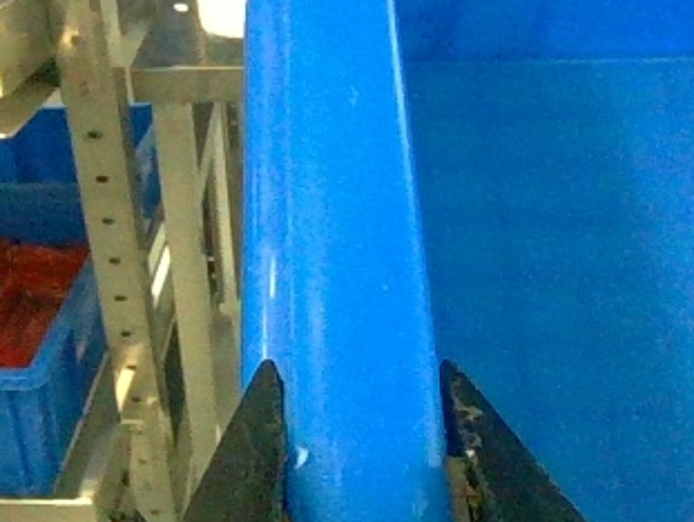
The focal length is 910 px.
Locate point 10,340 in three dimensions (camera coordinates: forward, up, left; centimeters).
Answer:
(113.3, -10.1, 42.9)

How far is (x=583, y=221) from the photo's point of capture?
286 mm

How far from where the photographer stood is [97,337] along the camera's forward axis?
110.7 centimetres

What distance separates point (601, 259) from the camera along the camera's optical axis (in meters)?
0.28

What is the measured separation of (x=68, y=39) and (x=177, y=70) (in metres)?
0.11

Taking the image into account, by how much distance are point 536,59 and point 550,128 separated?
30 mm

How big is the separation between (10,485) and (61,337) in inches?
6.89

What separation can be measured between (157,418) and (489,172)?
81.5cm

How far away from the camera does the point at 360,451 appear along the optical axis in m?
0.08

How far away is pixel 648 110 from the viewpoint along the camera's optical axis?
30.7 cm

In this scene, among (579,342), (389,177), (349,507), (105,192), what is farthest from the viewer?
(105,192)

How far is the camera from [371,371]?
89 millimetres

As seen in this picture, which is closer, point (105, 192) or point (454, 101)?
point (454, 101)

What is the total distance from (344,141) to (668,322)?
0.20m

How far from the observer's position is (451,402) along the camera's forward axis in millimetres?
93

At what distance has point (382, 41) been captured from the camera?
0.363 feet

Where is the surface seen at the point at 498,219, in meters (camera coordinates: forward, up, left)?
(0.285, 0.013, -0.047)

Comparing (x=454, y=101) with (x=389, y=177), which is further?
(x=454, y=101)

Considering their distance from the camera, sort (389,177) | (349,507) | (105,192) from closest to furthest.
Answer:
(349,507) < (389,177) < (105,192)

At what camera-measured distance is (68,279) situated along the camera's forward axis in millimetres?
1198

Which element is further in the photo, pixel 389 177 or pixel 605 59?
pixel 605 59

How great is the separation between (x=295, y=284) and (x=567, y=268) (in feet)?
0.64

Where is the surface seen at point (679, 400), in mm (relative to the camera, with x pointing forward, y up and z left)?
(262, -39, -92)
